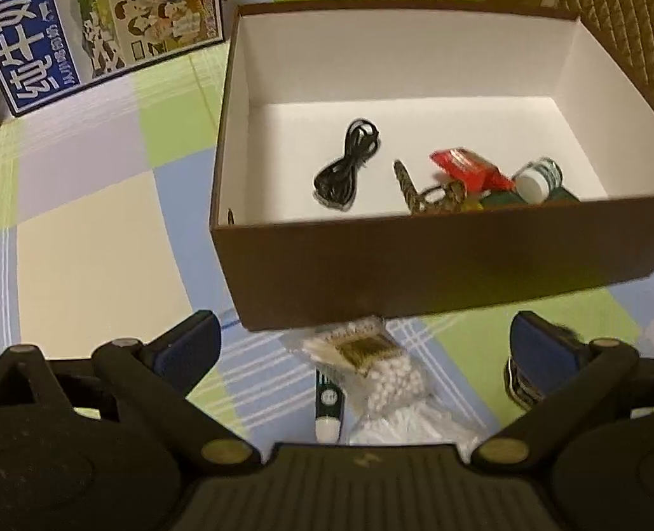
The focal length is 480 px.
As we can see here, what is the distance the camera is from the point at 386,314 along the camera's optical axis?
327 millimetres

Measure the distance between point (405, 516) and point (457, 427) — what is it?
9.43 inches

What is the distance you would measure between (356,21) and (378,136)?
0.364ft

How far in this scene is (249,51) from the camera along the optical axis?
0.401 metres

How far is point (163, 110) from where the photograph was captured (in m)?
0.458

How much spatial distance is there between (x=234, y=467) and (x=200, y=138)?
416 mm

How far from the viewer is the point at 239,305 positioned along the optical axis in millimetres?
298

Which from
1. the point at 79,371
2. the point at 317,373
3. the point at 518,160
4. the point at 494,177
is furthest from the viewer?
the point at 518,160

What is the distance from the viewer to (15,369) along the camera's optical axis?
0.083 meters

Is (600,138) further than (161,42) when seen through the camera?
No

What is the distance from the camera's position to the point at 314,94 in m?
0.451

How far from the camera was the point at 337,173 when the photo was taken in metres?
0.384

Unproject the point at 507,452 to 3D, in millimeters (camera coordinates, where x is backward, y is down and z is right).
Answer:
(-62, 28, 26)

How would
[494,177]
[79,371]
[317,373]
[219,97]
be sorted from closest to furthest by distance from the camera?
[79,371], [317,373], [494,177], [219,97]

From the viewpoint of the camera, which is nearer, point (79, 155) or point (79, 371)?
point (79, 371)

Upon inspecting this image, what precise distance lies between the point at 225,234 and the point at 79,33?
1.209 feet

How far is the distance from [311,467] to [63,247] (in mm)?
381

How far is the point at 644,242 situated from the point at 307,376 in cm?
26.0

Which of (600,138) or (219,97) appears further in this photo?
(219,97)

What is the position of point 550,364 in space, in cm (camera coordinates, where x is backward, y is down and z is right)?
(-10.7, 2.6, 5.5)

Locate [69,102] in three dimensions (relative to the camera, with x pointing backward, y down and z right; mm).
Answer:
(-467, -177, -303)

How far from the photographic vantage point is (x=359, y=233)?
0.242 meters

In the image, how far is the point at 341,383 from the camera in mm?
281
